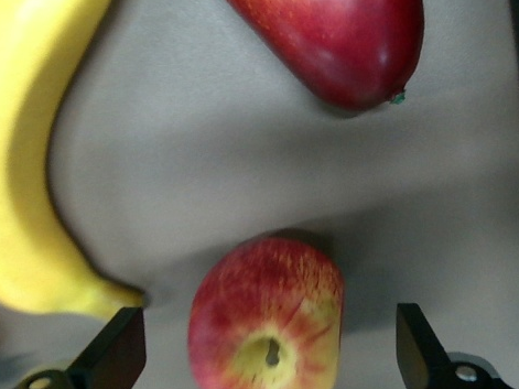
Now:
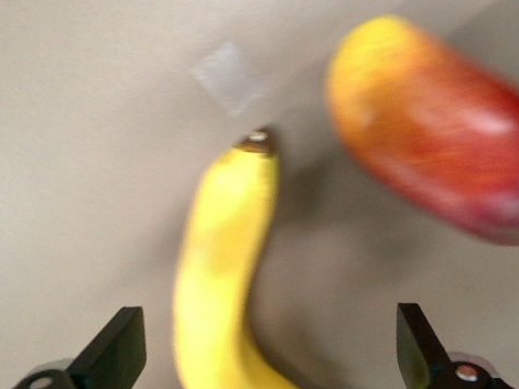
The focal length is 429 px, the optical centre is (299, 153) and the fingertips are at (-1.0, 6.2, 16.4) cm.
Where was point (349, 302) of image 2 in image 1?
[173, 167]
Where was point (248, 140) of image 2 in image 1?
out of view
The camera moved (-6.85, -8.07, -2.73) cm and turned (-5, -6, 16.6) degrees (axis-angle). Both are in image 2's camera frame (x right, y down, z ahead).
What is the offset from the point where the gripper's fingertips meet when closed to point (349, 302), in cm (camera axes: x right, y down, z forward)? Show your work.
Match in image 1: (173, 167)
Lens distortion: small
Corrected for the turn = (173, 167) rotated by (5, 6, -16.6) degrees = (224, 158)
Parallax in y = 158 - 302 = -144 px
Pixels from centre = 158 - 153 = 5 px
Depth = (focal length * move down - pixels from centre * move ahead) / parallax = (429 * (-8.07) - 5 * (-2.73)) / (-144) = (-3462.03 - (-13.65)) / (-144) = -3448.38 / (-144) = 23.9 cm
Right of the camera = (x - centre x) * depth / focal length = (349 - 299) * 23.9 / 429 = 2.8 cm
Down from the camera = (y - centre y) * depth / focal length = (302 - 153) * 23.9 / 429 = 8.3 cm
From the fingertips = (right, down, depth) - fingertips = (2.8, 8.3, 23.9) - (-1.0, 6.2, 16.4) = (3.8, 2.1, 7.5) cm
Between the fingers? no
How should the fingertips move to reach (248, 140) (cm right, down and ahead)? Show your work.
Match in image 1: out of view, so can't triangulate
Depth by eye ≈ 19.6 cm
Right of the camera = (x - centre x) * depth / focal length = (248 - 299) * 19.6 / 429 = -2.3 cm
Down from the camera = (y - centre y) * depth / focal length = (140 - 153) * 19.6 / 429 = -0.6 cm
From the fingertips = (right, down, depth) - fingertips = (-2.3, -0.6, 19.6) - (-1.0, 6.2, 16.4) = (-1.3, -6.8, 3.2) cm
Between the fingers? no
